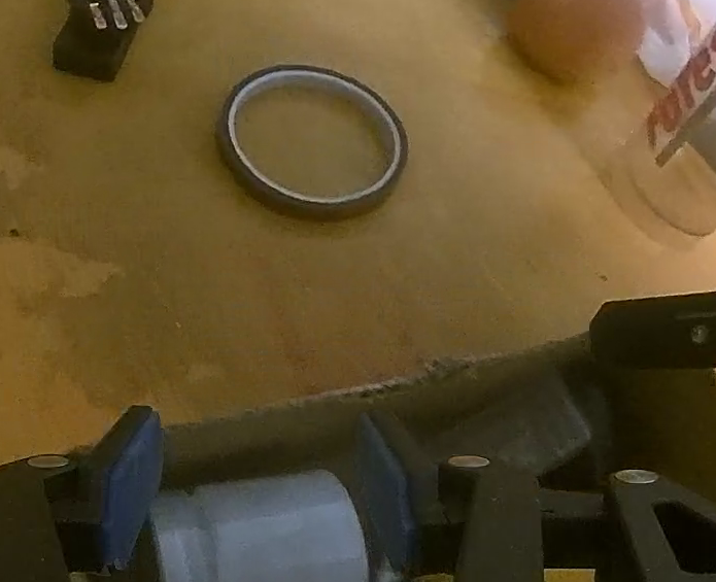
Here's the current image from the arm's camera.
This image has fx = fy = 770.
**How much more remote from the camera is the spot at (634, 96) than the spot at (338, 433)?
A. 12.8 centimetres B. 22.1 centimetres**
B

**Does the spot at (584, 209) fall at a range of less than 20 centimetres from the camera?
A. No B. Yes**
A

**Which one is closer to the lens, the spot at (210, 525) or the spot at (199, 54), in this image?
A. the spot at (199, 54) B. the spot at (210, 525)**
B

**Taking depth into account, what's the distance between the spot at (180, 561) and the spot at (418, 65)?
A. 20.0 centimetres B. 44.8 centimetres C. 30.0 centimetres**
C

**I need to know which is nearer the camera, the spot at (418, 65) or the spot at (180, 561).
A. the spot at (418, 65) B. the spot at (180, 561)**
B

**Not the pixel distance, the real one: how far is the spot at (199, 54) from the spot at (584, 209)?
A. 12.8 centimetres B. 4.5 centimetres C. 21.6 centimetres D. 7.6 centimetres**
C

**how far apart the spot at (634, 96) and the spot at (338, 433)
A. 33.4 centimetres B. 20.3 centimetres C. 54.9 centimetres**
A

